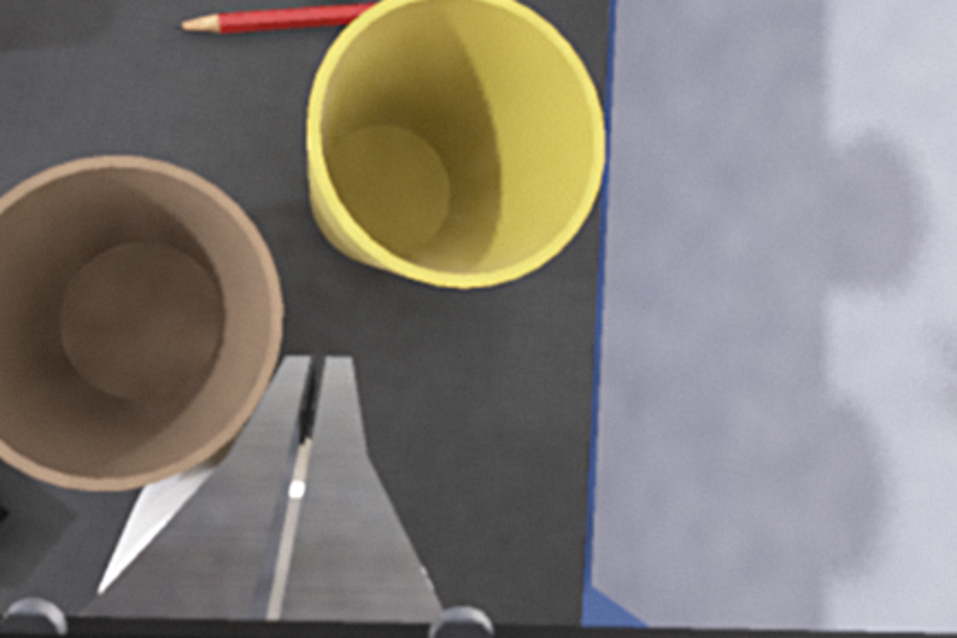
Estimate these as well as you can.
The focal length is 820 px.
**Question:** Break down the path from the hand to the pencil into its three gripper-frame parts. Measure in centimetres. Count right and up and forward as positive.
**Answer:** (-3.0, +6.6, +19.6)

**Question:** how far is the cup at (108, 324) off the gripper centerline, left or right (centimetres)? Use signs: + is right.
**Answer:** -8.8

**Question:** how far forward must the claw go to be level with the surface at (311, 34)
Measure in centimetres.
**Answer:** 20.5

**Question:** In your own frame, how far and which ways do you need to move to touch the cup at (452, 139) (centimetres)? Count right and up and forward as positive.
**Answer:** (+3.8, +2.0, +17.9)

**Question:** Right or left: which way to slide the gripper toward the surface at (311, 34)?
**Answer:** left

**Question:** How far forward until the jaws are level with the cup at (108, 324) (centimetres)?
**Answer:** 14.9

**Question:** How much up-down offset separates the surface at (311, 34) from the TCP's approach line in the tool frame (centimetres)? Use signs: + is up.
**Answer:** +6.0

